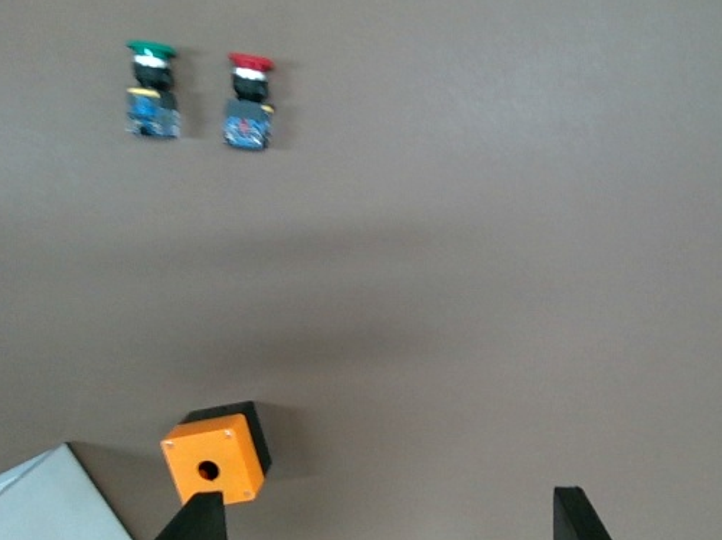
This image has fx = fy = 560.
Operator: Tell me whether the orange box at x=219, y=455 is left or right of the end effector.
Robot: left
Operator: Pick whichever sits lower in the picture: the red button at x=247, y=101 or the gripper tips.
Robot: the gripper tips
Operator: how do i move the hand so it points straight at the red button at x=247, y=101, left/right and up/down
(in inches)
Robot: left: 6 inches; up: 8 inches
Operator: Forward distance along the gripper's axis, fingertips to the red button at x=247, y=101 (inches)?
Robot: 14 inches
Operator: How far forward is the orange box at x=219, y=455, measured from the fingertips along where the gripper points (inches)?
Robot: 14 inches
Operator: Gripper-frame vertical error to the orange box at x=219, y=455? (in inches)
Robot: down: 5 inches
